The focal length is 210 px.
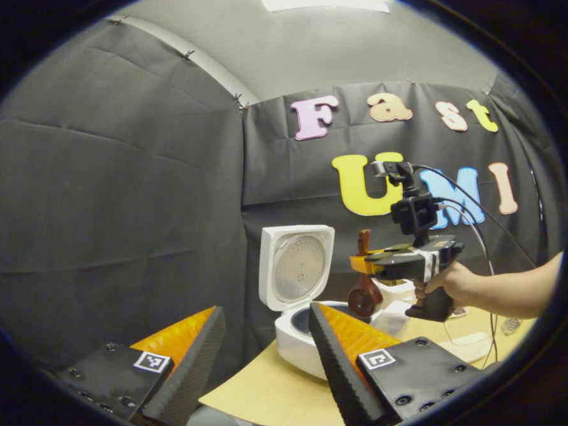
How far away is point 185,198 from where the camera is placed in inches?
31.12

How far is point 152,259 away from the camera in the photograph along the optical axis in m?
0.59

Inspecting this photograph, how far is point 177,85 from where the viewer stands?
2.368 feet

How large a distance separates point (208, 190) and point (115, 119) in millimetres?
588

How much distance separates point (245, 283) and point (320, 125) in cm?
115.5

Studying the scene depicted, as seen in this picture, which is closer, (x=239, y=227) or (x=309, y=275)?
(x=309, y=275)

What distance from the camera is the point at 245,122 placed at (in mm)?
1300

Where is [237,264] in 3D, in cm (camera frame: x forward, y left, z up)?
(106.4, 25.4, -32.8)

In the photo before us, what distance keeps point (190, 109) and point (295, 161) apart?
663 mm

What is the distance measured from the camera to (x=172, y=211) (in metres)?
0.71

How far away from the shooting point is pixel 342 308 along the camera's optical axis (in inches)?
22.22

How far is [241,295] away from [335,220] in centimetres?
69.7

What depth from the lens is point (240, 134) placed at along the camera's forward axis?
127.1 centimetres

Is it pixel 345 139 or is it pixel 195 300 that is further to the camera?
pixel 345 139

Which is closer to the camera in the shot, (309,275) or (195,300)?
(309,275)

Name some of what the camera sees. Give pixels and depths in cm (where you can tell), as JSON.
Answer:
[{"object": "wooden spoon", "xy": [365, 297]}, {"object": "light wooden table", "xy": [272, 394]}, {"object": "white rice cooker", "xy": [294, 351], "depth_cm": 40.9}, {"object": "cable", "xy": [491, 205]}]

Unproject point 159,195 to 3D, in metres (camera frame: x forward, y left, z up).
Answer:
(0.656, 0.468, 0.078)

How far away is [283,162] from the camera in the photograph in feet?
3.73
